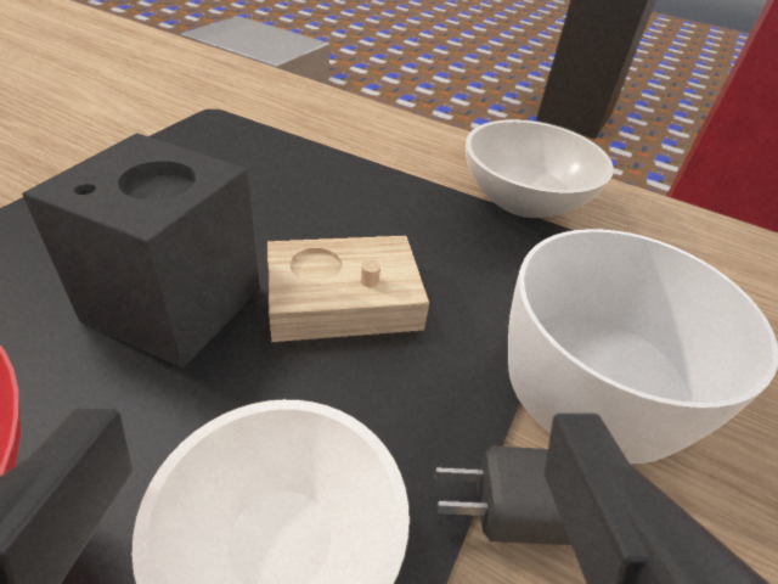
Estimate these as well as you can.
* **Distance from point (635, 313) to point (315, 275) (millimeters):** 166
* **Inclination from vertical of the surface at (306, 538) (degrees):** 90
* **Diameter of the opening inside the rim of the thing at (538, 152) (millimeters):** 90
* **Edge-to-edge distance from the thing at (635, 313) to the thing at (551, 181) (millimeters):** 60
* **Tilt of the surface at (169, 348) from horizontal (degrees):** 90
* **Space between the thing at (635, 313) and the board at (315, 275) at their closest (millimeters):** 39
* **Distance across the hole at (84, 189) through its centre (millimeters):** 8
